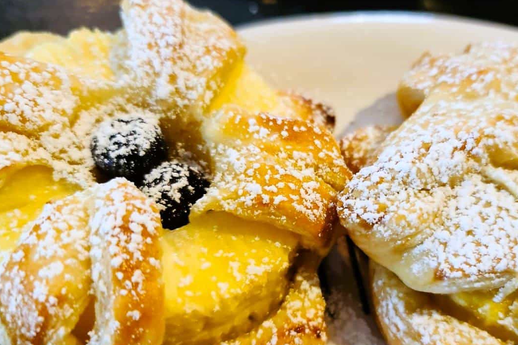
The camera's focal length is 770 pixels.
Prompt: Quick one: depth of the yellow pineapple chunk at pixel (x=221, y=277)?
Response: about 15.6 cm

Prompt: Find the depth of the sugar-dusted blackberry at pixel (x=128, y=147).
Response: about 16.3 cm

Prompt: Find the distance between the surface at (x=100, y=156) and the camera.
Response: about 16.4 cm

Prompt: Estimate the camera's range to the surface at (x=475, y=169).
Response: about 17.0 cm

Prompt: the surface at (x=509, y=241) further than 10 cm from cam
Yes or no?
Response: yes

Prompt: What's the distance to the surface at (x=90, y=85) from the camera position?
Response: about 17.1 cm

